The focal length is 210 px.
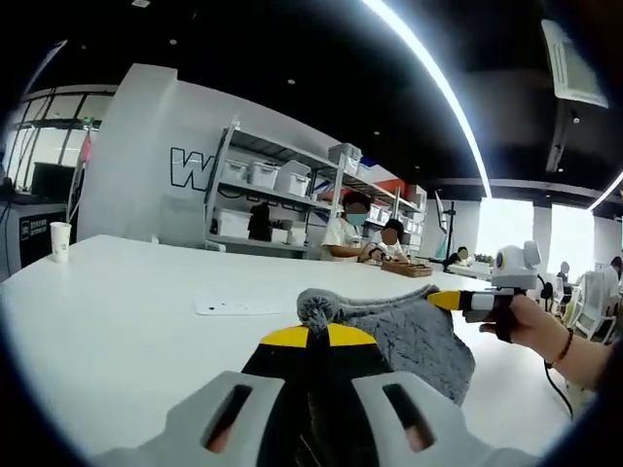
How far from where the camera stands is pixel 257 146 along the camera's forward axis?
7.412ft

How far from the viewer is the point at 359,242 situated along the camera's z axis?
1802 millimetres

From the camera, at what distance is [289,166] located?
2228mm

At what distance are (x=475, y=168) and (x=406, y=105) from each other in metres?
2.61

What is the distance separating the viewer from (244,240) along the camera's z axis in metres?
2.02

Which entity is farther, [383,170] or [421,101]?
[383,170]

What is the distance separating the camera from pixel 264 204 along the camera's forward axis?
2.48 metres

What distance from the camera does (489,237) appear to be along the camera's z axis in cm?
403.9

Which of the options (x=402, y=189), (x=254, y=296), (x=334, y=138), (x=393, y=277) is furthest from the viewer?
(x=402, y=189)

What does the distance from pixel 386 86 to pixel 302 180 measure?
163.5cm

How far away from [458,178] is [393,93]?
11.236ft

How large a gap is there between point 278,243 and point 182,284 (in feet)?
6.21

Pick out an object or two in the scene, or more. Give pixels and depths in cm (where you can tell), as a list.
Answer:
- white sheet (232, 307): 35.2 cm
- table (117, 321)
- white wall (146, 146)
- shelves (282, 190): 227.0 cm

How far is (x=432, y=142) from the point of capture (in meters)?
2.98

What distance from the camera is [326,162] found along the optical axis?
8.444 feet

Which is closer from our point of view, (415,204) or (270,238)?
(270,238)

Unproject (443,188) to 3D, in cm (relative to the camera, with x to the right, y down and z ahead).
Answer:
(363.2, -126.1, 492.5)

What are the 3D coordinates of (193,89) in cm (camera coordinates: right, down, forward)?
(-159.4, -187.9, 183.7)
